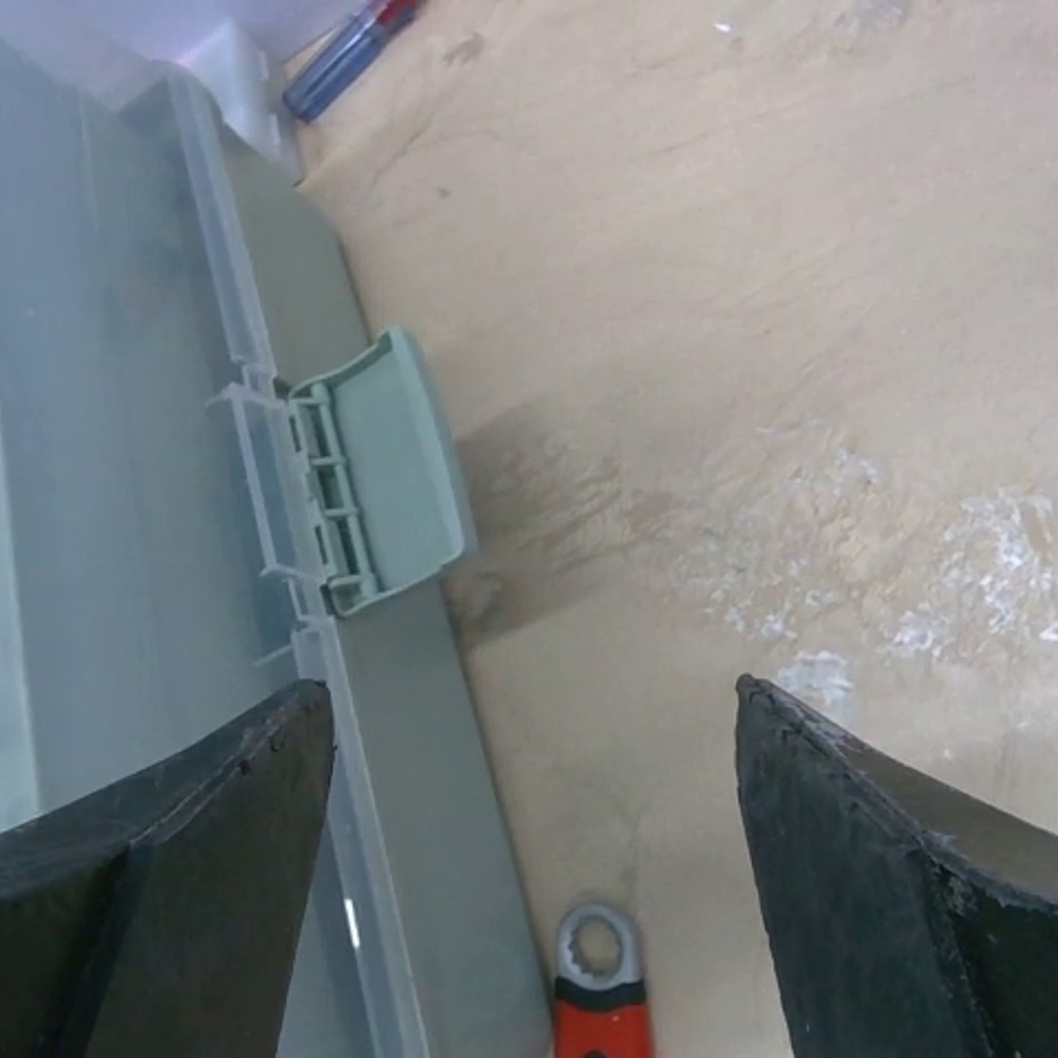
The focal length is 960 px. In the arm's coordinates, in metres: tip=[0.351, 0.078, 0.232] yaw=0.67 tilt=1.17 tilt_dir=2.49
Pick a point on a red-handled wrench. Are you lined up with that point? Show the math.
Red-handled wrench: at (602, 1006)
Going straight down, the gripper lands at: (845, 773)
Error right in the image: about -0.090 m
Error up in the image: about -0.079 m
Image right, in the arm's axes = (cos(yaw), sin(yaw)) = (cos(0.67), sin(0.67)) = (0.784, 0.621)
Image up, in the arm's axes = (-sin(yaw), cos(yaw)) = (-0.621, 0.784)
Move = error right * image right + error up * image up = -0.090 * (0.784, 0.621) + (-0.079) * (-0.621, 0.784) = (-0.022, -0.118) m
Target = tip + move = (0.351, 0.078) + (-0.022, -0.118) = (0.329, -0.040) m
Distance to move = sqrt((-0.022)^2 + (-0.118)^2) = 0.120 m
Lined up (within 0.02 m)? 0.120 >= 0.02, so no
